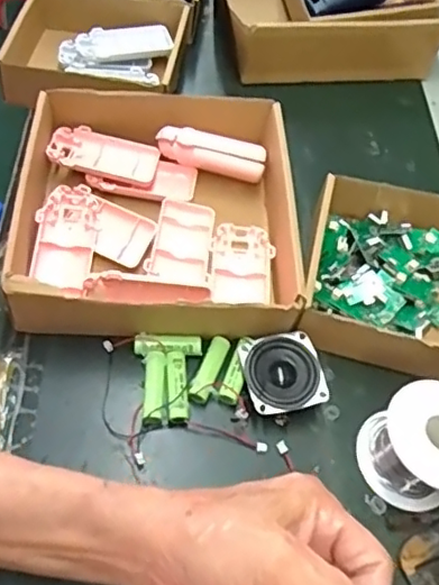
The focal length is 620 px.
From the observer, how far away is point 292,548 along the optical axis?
0.283 meters

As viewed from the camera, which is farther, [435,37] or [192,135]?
[435,37]

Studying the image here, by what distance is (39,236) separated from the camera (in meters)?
0.483

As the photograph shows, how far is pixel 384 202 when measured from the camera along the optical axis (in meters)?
0.528

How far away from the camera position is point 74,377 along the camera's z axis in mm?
457

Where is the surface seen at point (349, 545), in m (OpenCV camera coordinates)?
(0.059, 0.115, 0.312)

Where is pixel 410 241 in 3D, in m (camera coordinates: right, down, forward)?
(0.153, -0.043, 0.522)

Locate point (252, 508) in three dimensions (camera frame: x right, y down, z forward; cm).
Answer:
(1.4, 9.6, 29.8)

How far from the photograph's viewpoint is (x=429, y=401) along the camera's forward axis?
1.346ft

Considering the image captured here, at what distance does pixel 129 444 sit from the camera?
17.12 inches

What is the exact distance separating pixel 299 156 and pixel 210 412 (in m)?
0.254

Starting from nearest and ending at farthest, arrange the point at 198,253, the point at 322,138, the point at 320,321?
the point at 320,321 < the point at 198,253 < the point at 322,138

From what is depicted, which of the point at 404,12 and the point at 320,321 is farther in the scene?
the point at 404,12

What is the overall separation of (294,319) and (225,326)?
0.050 m

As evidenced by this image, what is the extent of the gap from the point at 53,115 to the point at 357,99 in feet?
1.013

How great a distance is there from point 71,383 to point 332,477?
0.627 feet

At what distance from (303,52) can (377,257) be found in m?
0.234

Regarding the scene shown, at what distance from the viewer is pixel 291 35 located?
59.5 centimetres

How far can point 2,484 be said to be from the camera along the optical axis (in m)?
0.314

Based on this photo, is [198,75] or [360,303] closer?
[360,303]

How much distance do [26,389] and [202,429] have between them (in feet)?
0.422

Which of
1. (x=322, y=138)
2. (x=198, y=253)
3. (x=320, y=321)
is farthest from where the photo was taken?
(x=322, y=138)

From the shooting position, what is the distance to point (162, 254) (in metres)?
0.501
